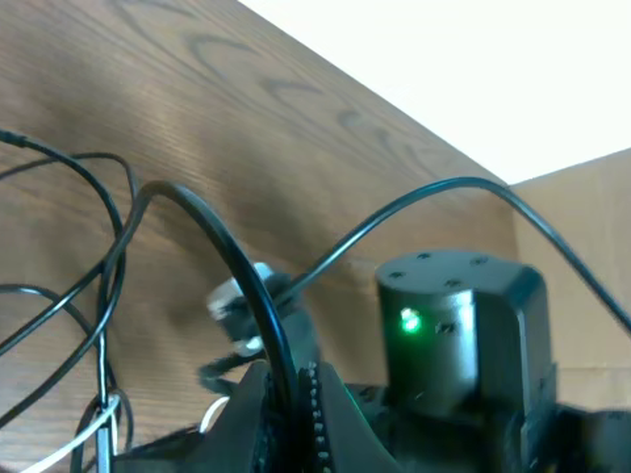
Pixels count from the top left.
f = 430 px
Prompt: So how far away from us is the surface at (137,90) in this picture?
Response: about 41.6 cm

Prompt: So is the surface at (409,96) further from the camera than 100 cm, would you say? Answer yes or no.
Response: no

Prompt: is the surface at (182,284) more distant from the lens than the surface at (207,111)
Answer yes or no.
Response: no

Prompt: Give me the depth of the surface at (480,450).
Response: about 18.7 cm

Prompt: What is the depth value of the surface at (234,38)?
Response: about 52.2 cm

